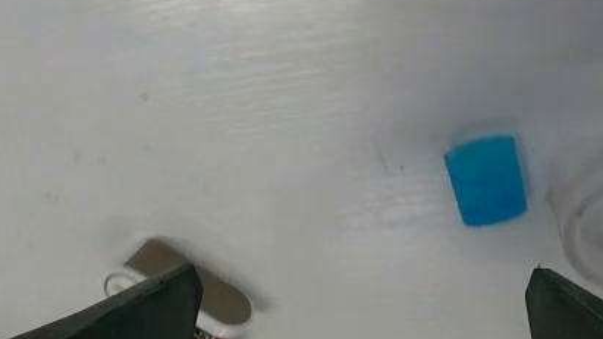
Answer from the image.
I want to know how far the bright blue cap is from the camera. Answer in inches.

8.5 in

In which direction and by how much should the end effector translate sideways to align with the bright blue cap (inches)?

1.7 in right

